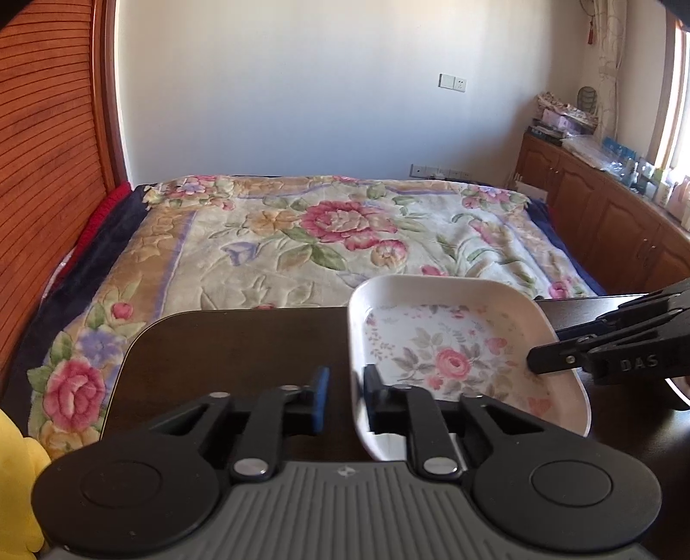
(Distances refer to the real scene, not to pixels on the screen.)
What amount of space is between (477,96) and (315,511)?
2.132 m

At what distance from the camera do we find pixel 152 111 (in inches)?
53.57

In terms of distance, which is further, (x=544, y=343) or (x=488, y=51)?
(x=488, y=51)

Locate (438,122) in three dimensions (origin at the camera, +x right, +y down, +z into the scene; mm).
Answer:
(546, -1059, 1667)

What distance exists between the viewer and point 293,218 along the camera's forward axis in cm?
87.9

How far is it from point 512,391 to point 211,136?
6.271ft

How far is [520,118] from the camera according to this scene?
5.393 ft

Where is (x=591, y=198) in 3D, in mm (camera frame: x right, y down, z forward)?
(1288, -531, 1265)

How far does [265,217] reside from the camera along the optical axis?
874 mm

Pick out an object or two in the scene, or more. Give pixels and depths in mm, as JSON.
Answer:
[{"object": "dark table", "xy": [242, 345], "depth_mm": 200}, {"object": "floral tray", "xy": [453, 358], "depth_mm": 201}]

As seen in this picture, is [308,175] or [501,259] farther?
[308,175]

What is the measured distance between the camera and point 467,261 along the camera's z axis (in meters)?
0.808

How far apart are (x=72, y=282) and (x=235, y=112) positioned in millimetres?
1412

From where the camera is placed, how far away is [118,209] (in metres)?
0.702

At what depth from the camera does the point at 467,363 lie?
19.8 centimetres

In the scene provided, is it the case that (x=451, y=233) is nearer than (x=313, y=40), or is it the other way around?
(x=451, y=233)

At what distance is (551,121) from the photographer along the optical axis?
1.474 meters

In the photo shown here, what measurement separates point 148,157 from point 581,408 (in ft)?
7.055
